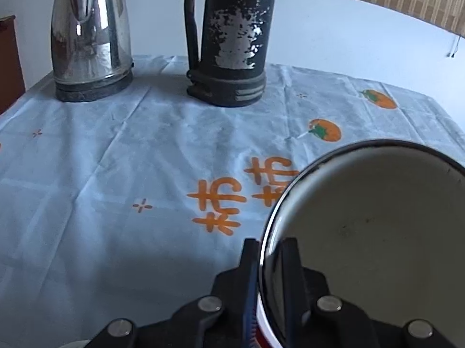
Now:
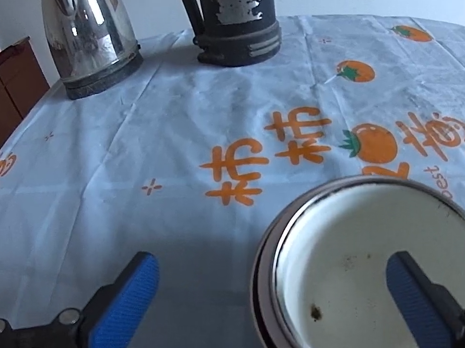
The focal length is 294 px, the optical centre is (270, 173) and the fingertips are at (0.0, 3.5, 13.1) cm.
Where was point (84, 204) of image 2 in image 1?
[77, 209]
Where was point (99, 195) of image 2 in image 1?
[91, 204]
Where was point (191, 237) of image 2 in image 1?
[177, 254]
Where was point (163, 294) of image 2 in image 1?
[152, 299]
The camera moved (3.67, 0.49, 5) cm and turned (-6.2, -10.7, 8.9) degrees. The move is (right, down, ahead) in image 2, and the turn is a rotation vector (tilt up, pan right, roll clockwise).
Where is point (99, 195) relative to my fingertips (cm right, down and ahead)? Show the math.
Match in image 1: (91, 204)
Lens distortion: large, but it has little effect on this depth
Without the rotation = (91, 204) rotated by (6.2, 10.7, -8.9) degrees = (164, 192)
Disparity in x = 164 - 99 = 65 px
Pixels from centre = 164 - 270 = -106 px
Depth = (focal length * move right - pixels from centre * move ahead) / disparity = (294 * 3.67 - (-106) * 5) / 65 = (1078.98 - (-530)) / 65 = 1608.98 / 65 = 24.8 cm
Right of the camera ≈ -16.5 cm
Down from the camera ≈ 2.2 cm
Offset = (right, down, depth) - fingertips = (-16.5, 2.2, 24.8) - (0.0, 3.5, 13.1) = (-16.5, -1.3, 11.7) cm
If I closed now, would that point be between the fingertips? no
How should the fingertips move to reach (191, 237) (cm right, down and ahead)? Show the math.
Match in image 1: (177, 254)
Lens distortion: small
Without the rotation = (177, 254) rotated by (6.2, 10.7, -8.9) degrees = (246, 227)
Disparity in x = 246 - 191 = 55 px
Pixels from centre = 246 - 270 = -24 px
Depth = (focal length * move right - pixels from centre * move ahead) / disparity = (294 * 3.67 - (-24) * 5) / 55 = (1078.98 - (-120)) / 55 = 1198.98 / 55 = 21.8 cm
Right of the camera ≈ -6.2 cm
Down from the camera ≈ 5.0 cm
Offset = (right, down, depth) - fingertips = (-6.2, 5.0, 21.8) - (0.0, 3.5, 13.1) = (-6.2, 1.5, 8.7) cm
If I closed now, would that point be between the fingertips? no
